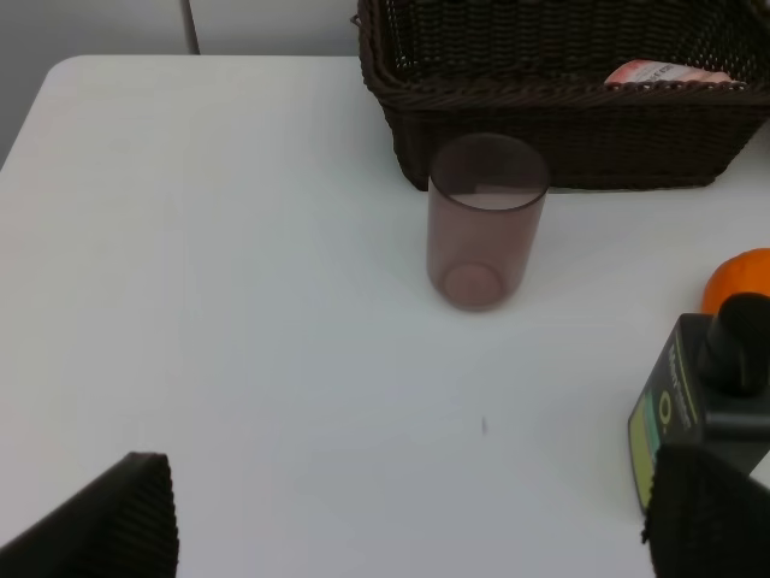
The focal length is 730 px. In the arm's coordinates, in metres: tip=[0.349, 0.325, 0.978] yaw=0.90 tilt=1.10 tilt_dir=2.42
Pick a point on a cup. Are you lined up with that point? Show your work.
Cup: at (485, 223)
Going straight down, the gripper lands: below the image
Gap right in the image ~ 0.064 m
Gap up in the image ~ 0.230 m
Image right, in the arm's axes = (cos(yaw), sin(yaw)) = (cos(0.90), sin(0.90)) = (0.622, 0.783)
Image up, in the arm's axes = (-sin(yaw), cos(yaw)) = (-0.783, 0.622)
Move = gap right * image right + gap up * image up = 0.064 * (0.622, 0.783) + 0.230 * (-0.783, 0.622) = (-0.140, 0.193) m
Goal = tip + move = (0.349, 0.325) + (-0.140, 0.193) = (0.209, 0.518) m
Length of the move = sqrt((-0.140)**2 + 0.193**2) = 0.238 m
Lined up (within 0.02 m)? 0.238 >= 0.02, so no
